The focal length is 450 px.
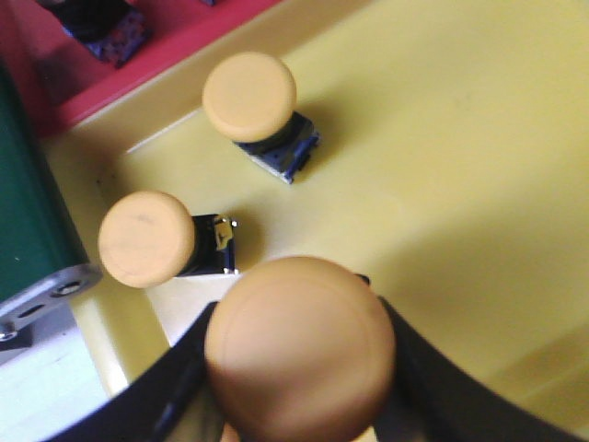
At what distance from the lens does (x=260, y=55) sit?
181 mm

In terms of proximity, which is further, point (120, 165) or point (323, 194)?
point (120, 165)

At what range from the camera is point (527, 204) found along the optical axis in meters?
0.228

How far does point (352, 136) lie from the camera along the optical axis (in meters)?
0.249

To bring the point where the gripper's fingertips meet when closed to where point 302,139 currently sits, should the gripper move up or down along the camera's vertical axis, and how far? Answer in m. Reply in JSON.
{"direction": "up", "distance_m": 0.066}

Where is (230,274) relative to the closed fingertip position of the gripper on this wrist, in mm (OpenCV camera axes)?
(-36, 3, 128)

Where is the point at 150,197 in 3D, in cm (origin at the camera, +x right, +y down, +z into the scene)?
(-5.5, -0.5, 17.8)

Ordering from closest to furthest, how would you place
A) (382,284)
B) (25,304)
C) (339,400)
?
(339,400)
(25,304)
(382,284)

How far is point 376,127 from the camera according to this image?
0.248 metres

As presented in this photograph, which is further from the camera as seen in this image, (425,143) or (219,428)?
(425,143)

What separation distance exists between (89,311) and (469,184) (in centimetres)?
20.1

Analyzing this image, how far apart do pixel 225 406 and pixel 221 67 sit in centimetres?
13.6

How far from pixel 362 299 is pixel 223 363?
29mm

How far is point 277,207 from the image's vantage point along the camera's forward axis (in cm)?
24.8

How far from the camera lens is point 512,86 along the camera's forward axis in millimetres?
240

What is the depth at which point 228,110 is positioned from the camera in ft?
0.587

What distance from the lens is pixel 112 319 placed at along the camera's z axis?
22.5cm

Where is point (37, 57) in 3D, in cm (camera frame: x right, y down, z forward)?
(-16.0, -9.6, 28.8)

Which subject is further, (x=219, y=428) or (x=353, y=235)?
(x=353, y=235)

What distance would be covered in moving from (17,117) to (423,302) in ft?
0.699

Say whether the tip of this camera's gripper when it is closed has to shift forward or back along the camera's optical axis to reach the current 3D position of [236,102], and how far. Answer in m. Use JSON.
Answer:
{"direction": "forward", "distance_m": 0.062}

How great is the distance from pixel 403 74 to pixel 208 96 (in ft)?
0.397

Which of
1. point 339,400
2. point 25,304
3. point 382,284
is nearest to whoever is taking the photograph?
point 339,400

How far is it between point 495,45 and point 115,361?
0.828 feet

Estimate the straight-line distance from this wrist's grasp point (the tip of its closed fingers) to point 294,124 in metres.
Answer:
0.119

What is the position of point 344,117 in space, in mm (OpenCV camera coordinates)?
(30, -52, 252)

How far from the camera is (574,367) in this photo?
0.212 m
